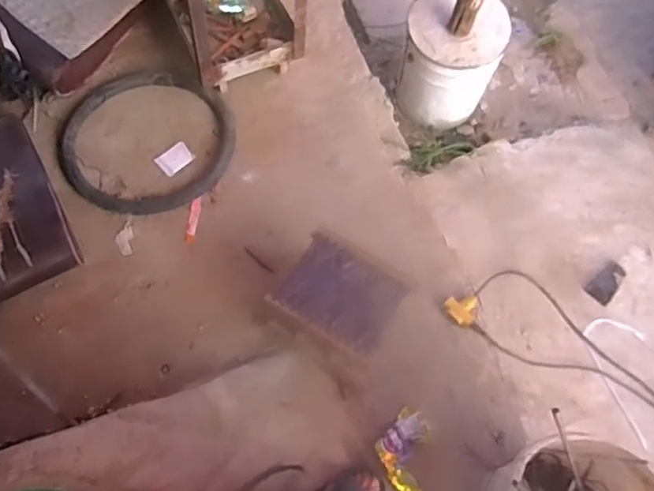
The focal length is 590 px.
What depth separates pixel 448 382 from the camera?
144.6 centimetres

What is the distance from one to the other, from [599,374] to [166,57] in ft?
5.221

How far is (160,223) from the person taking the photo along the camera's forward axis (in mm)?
1666

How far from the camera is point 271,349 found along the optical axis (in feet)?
4.756

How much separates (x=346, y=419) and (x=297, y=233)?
528 mm

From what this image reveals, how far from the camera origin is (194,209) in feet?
5.557

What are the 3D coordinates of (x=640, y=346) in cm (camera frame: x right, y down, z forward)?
(85.5, 27.7, 166.5)

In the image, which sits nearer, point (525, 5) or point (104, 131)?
point (104, 131)

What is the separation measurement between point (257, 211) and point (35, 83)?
0.811m

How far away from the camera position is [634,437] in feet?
5.368

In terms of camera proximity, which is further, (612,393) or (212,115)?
(212,115)

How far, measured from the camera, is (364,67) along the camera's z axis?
1.951 metres

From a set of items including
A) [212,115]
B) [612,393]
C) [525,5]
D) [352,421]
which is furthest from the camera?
[525,5]

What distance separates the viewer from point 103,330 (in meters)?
1.555

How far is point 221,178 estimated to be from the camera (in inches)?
69.45

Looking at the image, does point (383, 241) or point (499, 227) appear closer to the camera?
point (383, 241)

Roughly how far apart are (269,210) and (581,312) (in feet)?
3.053

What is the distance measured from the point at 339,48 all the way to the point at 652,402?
142.1cm

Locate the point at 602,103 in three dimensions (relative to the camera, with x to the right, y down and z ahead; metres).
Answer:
(0.957, -0.497, 2.117)

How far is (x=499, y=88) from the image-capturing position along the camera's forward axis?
2.071 meters

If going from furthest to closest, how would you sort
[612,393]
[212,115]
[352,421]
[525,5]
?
[525,5]
[212,115]
[612,393]
[352,421]

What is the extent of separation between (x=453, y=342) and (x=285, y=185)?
63.5 centimetres

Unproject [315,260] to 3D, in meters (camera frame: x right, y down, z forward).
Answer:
(-0.027, 0.032, 1.293)
